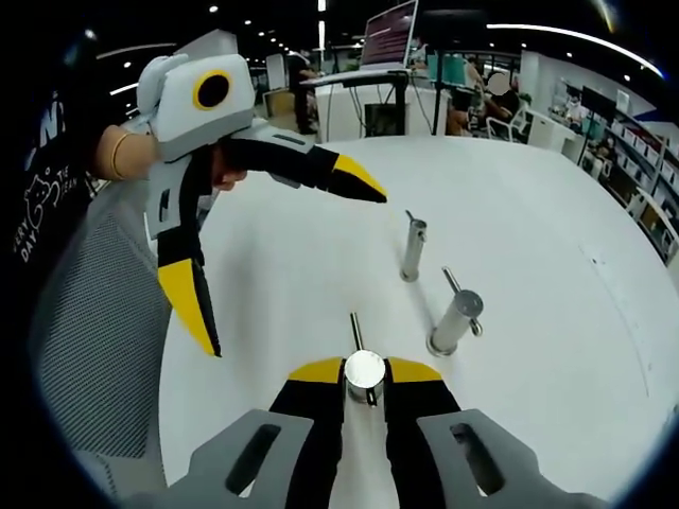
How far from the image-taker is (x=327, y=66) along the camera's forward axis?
310.8 centimetres

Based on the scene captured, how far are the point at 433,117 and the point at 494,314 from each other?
77.33 inches

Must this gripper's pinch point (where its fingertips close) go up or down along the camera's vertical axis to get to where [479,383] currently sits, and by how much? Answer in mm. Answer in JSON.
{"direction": "down", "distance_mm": 35}

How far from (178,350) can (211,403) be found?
71mm

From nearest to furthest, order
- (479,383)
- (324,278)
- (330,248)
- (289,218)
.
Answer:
(479,383), (324,278), (330,248), (289,218)

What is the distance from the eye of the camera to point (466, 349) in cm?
15.5

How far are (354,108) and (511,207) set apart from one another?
5.589ft

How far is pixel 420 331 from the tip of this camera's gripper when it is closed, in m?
0.068

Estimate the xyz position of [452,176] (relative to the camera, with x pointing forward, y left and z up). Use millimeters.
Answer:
(342, -169, 141)

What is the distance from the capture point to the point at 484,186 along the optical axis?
1.055 feet

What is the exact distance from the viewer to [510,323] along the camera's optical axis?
16.3 cm

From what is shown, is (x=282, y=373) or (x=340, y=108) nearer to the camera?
(x=282, y=373)

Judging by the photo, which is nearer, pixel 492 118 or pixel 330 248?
pixel 330 248

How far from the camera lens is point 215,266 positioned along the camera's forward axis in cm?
23.4

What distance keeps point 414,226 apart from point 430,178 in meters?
0.221

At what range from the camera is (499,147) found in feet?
1.561

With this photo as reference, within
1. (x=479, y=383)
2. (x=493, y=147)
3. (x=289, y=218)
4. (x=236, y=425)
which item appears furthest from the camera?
(x=493, y=147)

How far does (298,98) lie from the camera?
2.689m

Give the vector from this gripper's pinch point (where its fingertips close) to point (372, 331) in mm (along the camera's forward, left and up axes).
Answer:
(49, -11, 3)

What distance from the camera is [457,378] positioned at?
140 millimetres

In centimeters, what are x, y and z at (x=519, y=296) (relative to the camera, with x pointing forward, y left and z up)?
(18.0, -16.7, -3.8)

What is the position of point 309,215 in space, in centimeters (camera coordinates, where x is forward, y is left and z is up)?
(28.3, 5.8, 5.5)

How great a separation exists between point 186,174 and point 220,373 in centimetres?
15.8

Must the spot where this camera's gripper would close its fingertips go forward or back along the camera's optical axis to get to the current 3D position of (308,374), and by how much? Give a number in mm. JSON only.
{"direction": "back", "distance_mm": 38}

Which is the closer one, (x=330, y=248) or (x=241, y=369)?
(x=241, y=369)

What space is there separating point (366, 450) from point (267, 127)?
250 millimetres

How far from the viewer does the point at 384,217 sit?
27.2 cm
